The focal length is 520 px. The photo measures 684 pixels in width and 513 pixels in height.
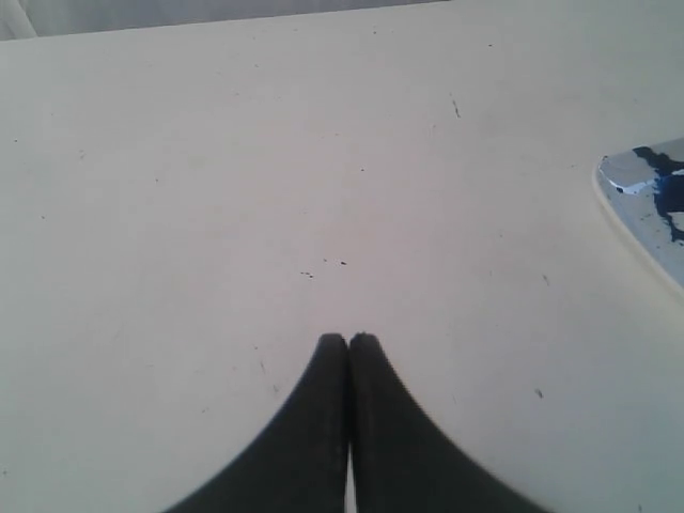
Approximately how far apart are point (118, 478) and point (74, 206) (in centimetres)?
21.6

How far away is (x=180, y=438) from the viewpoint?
24.5 cm

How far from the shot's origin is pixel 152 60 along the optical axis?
1.839 feet

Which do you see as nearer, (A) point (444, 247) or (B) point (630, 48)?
(A) point (444, 247)

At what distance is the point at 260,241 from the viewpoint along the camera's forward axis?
0.34 meters

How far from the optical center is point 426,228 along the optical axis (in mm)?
338

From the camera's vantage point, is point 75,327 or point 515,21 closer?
point 75,327

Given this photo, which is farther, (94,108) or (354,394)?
(94,108)

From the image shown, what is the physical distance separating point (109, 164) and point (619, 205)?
0.37 metres

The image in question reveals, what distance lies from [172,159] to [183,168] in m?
0.02

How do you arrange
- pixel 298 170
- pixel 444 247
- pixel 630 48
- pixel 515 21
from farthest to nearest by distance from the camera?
pixel 515 21
pixel 630 48
pixel 298 170
pixel 444 247

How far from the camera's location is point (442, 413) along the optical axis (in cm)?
24.6

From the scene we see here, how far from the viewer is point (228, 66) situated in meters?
0.54

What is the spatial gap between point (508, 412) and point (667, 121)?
0.30 m

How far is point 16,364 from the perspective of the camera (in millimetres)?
282

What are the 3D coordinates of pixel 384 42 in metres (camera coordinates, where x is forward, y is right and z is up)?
(0.555, 0.046, 0.200)

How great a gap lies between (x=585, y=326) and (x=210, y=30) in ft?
1.70

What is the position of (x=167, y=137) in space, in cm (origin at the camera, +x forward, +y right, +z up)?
(44.5, -14.6, 8.0)

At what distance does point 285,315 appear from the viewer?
0.29m

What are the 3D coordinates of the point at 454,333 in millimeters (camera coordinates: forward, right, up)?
(277, 60, -53)

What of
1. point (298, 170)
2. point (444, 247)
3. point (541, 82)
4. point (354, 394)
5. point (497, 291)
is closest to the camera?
point (354, 394)

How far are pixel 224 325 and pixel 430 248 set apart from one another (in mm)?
131

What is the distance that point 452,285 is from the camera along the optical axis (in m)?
0.30
